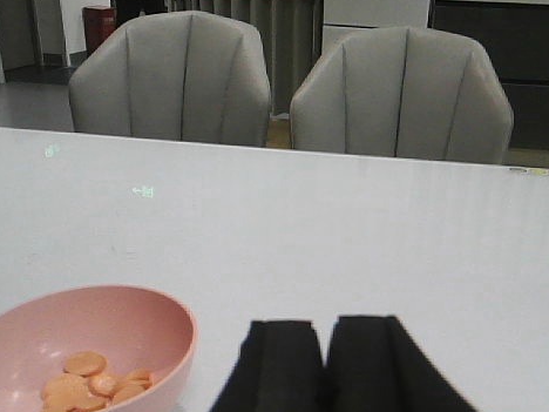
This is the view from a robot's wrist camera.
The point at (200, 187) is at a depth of 763 millimetres.
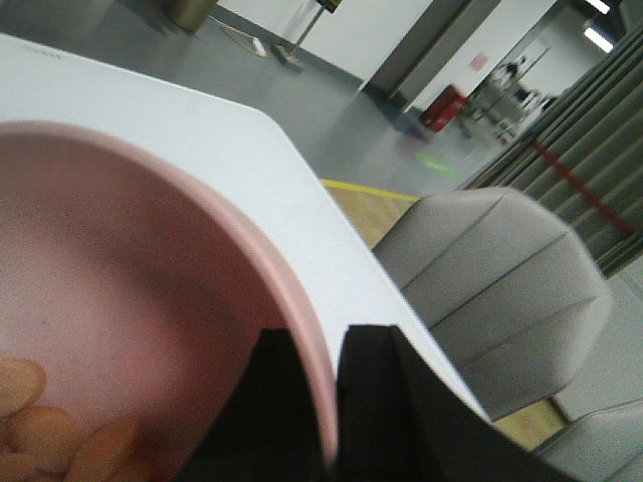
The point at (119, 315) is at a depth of 151 millimetres.
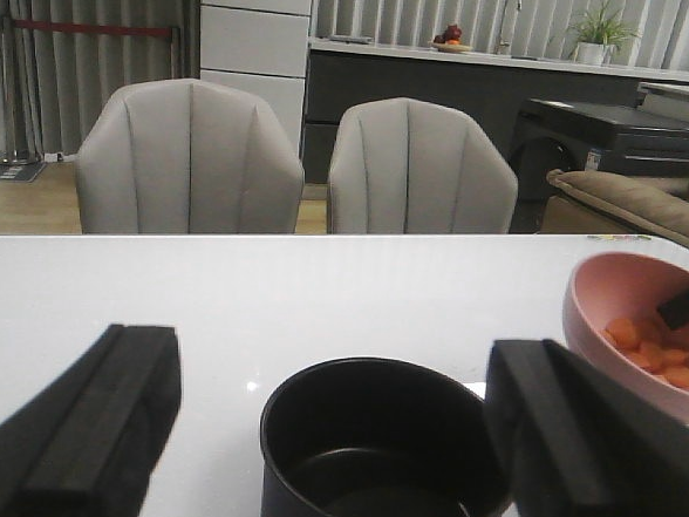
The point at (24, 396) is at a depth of 511 millimetres.
